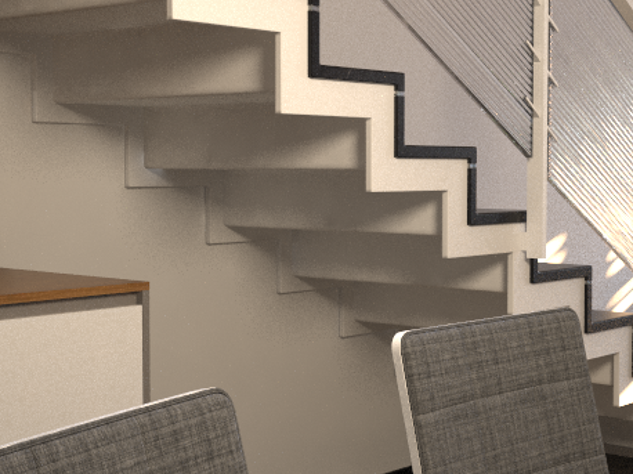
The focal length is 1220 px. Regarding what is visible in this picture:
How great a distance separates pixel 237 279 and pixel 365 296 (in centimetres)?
52

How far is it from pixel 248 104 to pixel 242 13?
0.66 metres

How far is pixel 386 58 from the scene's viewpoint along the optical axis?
4225 mm

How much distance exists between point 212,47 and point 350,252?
1090mm

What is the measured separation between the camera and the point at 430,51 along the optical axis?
114 inches

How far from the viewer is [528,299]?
10.9 ft

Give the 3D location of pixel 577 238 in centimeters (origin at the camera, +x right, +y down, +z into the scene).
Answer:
(112, 1, 520)

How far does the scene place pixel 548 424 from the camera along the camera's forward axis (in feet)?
6.00

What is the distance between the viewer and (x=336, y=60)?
13.3 feet

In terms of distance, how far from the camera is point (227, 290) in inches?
146

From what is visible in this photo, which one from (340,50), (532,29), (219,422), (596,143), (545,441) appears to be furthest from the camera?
(340,50)

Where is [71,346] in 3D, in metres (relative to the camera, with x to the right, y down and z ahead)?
(-0.50, 0.22, 2.57)

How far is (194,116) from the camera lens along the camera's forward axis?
3.29 m

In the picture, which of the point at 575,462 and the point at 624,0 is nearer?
the point at 575,462

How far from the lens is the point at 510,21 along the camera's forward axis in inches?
122

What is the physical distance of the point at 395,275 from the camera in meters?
3.60

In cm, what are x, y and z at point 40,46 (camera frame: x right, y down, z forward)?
(-70, -49, 318)

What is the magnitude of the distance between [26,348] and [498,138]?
2659 mm

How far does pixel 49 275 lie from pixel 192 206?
80cm

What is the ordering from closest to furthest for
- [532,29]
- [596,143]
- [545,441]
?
[545,441] → [532,29] → [596,143]

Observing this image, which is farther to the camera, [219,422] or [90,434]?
[219,422]

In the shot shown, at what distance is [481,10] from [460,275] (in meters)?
0.80

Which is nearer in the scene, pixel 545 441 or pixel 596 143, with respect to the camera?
pixel 545 441
